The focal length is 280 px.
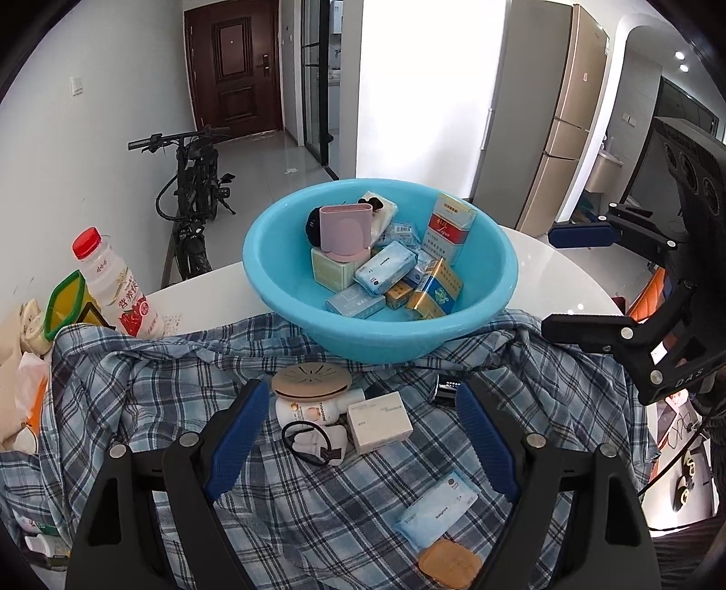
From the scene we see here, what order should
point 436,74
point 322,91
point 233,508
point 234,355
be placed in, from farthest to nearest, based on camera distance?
1. point 322,91
2. point 436,74
3. point 234,355
4. point 233,508

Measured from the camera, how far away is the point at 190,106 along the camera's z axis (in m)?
2.332

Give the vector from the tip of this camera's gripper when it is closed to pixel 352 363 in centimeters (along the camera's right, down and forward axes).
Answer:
(-1.2, 2.9, 17.9)

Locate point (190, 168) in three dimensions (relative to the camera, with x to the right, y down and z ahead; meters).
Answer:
(-1.061, -0.856, 1.316)

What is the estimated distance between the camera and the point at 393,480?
9.52 inches

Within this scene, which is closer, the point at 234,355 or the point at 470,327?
the point at 470,327

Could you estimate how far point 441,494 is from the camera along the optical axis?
8.39 inches

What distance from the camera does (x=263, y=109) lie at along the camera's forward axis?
9.597 ft

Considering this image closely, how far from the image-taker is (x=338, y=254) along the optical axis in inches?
13.28

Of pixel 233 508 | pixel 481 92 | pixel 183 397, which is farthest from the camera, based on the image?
pixel 481 92

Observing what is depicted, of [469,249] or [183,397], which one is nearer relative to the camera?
[183,397]

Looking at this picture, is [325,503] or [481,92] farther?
[481,92]

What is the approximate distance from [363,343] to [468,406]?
0.106 metres

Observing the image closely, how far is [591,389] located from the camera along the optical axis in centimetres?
28.9

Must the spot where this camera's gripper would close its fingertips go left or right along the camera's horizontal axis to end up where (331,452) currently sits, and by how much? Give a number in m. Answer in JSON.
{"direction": "left", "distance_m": 0.030}

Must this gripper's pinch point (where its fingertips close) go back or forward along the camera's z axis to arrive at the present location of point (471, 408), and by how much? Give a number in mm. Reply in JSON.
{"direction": "back", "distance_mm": 34}

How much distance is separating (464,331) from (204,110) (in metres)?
4.136

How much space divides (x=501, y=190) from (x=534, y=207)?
0.264 metres

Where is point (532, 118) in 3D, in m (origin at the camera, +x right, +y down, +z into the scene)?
(0.991, -1.106, 1.122)

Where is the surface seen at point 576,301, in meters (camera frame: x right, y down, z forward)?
(0.407, -0.011, 0.415)

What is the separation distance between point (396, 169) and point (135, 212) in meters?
1.536

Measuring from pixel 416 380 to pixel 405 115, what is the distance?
1.527 meters

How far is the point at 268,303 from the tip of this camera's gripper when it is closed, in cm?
12.2

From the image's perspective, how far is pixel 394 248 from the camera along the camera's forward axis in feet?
1.192

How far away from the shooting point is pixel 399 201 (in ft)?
1.322

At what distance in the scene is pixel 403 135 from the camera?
1389 mm

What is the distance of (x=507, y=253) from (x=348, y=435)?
0.260 metres
